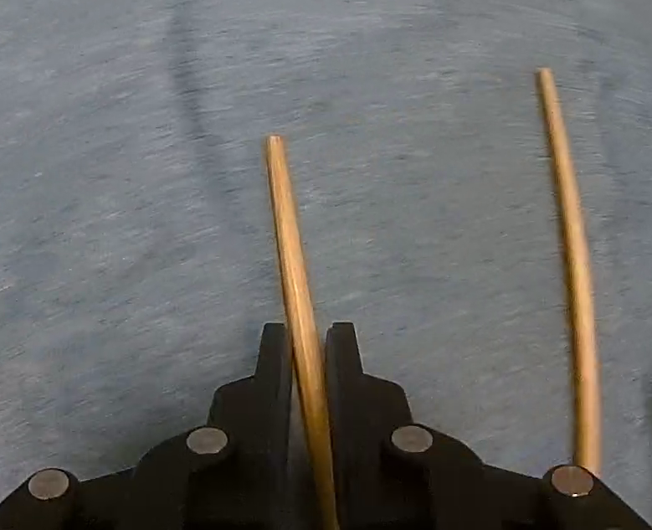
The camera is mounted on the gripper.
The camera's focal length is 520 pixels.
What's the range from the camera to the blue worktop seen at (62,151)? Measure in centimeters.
approximately 12.7 cm
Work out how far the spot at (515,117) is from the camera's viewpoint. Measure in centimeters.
approximately 16.2 cm
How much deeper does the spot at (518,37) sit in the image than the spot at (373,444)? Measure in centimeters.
approximately 9.4 cm
